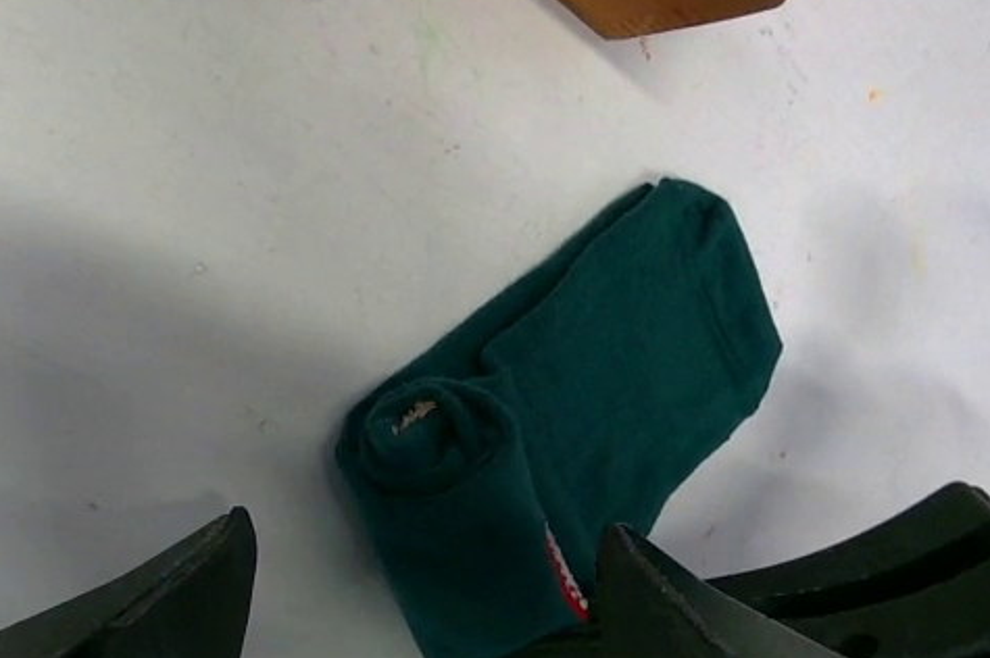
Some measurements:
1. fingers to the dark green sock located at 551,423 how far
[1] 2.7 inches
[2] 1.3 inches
1
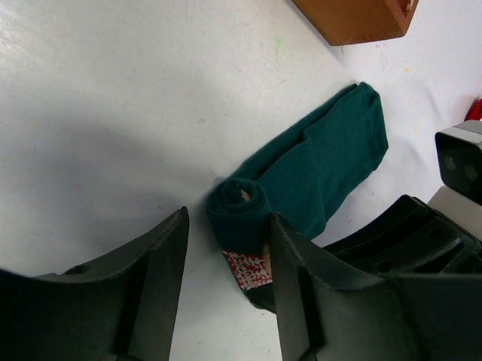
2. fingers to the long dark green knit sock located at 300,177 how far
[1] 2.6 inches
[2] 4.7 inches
1
